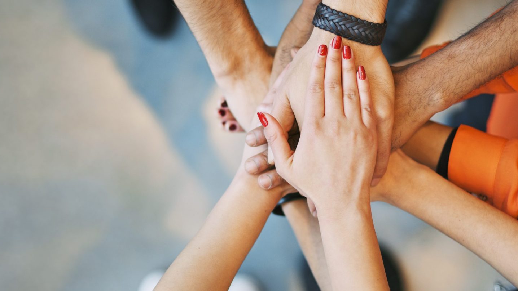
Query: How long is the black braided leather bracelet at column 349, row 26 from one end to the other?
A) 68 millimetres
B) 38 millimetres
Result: A
